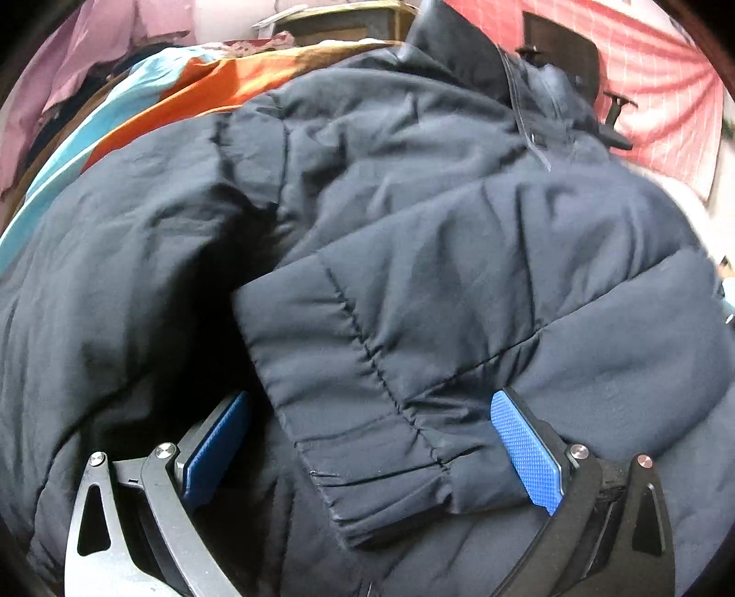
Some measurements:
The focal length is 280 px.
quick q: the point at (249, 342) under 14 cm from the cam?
yes
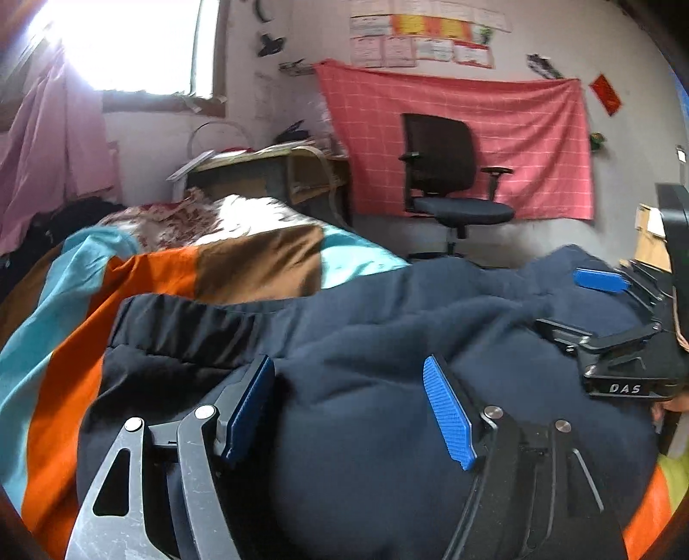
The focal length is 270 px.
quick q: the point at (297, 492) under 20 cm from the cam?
yes
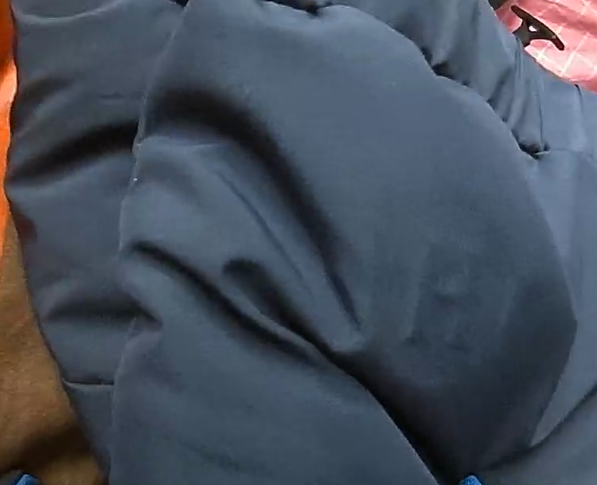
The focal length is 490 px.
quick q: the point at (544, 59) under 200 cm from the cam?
yes
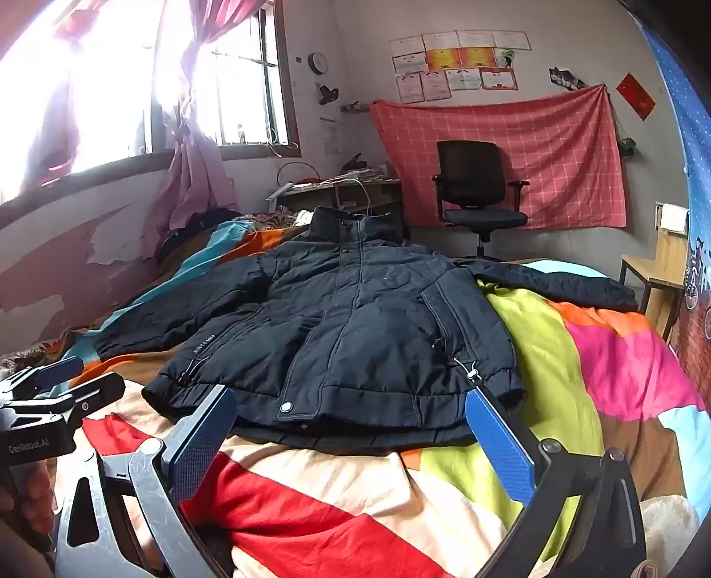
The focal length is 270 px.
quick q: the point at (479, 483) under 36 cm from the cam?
yes
